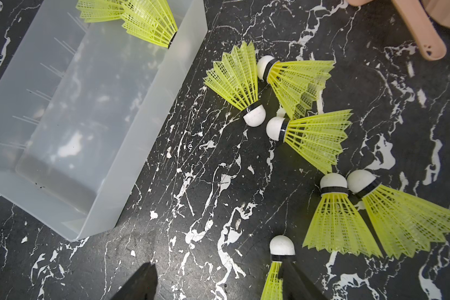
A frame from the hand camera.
### If one arm comes in from the left edge of the photo and another from the right, which arm is farther from the translucent frosted storage box at column 57, row 147, right or left?
Right

### Pushing the shuttlecock at column 410, row 222 from its left side in the image, would it travel toward the middle or the edge of the photo?
The edge

### If this photo were printed and then turned round through a half circle, which side would the translucent frosted storage box at column 57, row 147 be on, right or left?
Right

### Suppose a grasp at the current spot misses the shuttlecock at column 410, row 222. Seen from the camera, which side of the empty grasp is the shuttlecock at column 410, row 222 on, left or right?
Right

